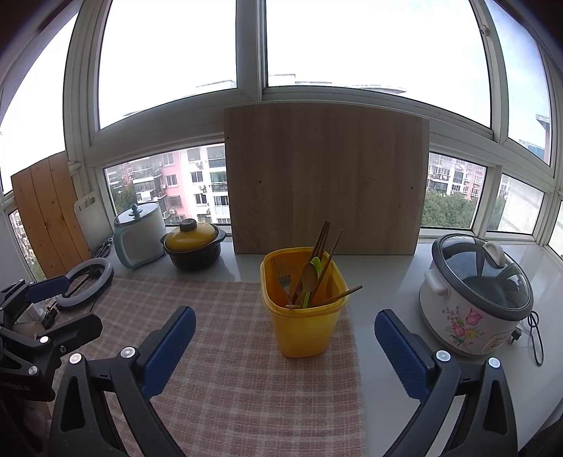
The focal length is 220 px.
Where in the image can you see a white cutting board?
[88, 218]

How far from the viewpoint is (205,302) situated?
45.7 centimetres

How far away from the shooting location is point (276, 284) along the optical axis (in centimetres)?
37.9

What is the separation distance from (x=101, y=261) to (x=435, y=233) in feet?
3.951

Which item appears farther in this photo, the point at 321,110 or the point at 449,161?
the point at 449,161

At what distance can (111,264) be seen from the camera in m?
0.545

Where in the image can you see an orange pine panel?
[48, 207]

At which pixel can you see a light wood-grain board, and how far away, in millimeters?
(325, 179), 524 millimeters

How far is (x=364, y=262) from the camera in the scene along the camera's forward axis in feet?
1.886

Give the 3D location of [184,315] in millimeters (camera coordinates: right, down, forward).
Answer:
(-47, 34, 91)

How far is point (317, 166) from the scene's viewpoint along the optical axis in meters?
0.511

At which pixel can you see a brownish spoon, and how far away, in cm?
(309,276), 32.3 cm

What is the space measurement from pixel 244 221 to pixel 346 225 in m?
0.281

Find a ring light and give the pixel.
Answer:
[86,283]

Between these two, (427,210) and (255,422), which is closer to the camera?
(255,422)

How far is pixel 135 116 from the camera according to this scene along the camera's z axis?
48.5 centimetres

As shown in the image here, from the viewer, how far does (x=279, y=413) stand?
250 millimetres

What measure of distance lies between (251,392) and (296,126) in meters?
0.564

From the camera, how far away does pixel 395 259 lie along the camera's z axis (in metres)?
0.576

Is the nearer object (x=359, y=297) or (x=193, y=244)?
(x=359, y=297)

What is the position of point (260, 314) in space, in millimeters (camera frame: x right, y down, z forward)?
(-48, 145, 431)

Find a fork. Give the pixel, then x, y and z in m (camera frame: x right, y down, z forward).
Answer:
[283, 277], at (-0.001, 0.058, 0.379)

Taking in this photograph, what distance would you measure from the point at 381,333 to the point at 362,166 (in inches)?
19.46
